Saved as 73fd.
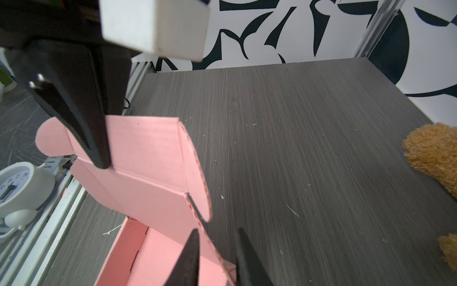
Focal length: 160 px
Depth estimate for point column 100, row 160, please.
12 centimetres
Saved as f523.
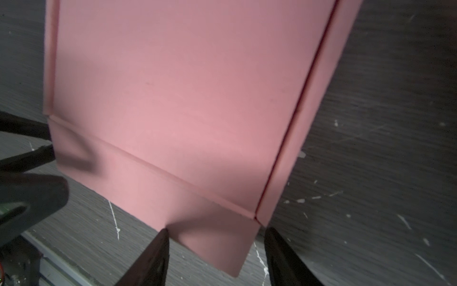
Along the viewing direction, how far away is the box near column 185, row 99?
7 centimetres
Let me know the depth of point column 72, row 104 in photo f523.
10 centimetres
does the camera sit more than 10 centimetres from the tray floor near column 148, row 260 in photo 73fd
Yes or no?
Yes
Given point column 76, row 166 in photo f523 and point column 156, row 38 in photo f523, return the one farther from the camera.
Point column 76, row 166 in photo f523
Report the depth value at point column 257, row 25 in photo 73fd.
51 centimetres
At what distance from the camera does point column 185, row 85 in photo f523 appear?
7 centimetres
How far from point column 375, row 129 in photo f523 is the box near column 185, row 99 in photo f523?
10 centimetres
